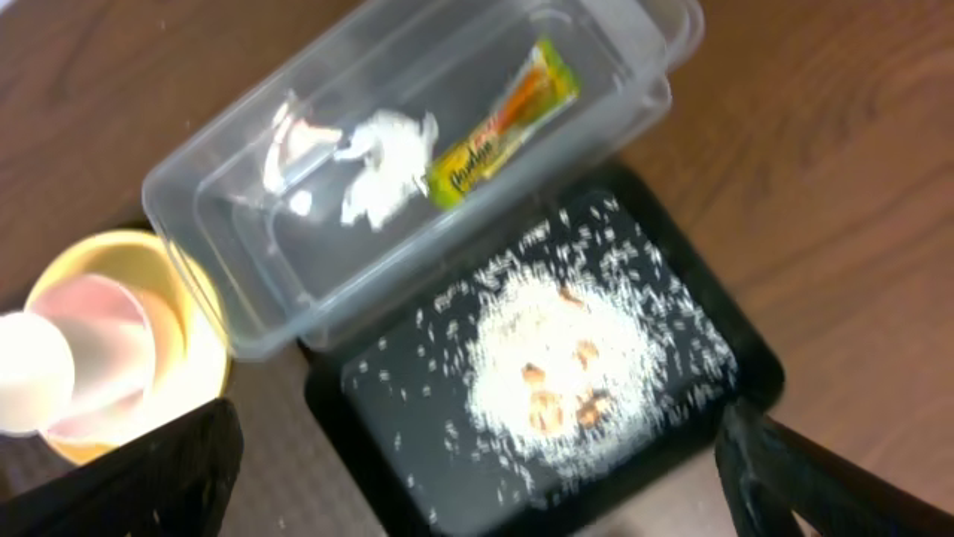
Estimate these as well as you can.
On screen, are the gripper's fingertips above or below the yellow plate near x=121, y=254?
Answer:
below
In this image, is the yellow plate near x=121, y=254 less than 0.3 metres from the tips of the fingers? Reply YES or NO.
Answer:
NO
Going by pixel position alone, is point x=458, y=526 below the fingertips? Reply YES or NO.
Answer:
YES
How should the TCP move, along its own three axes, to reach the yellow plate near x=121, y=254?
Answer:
left: 0.287 metres, down: 0.081 metres, forward: 0.285 metres
